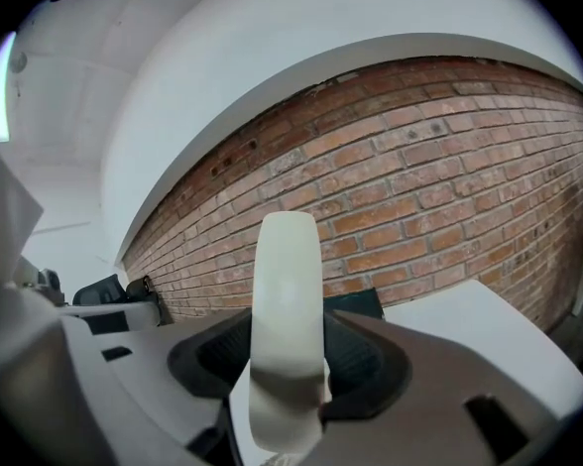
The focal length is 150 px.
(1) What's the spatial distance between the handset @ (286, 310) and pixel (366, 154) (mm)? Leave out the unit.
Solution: 429
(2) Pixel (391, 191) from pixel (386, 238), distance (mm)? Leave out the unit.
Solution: 126
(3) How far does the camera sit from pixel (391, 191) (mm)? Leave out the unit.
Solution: 351
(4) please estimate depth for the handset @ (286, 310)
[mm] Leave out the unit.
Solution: 86
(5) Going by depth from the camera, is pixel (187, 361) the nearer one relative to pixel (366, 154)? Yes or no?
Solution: yes
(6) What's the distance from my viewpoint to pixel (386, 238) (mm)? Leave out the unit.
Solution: 371
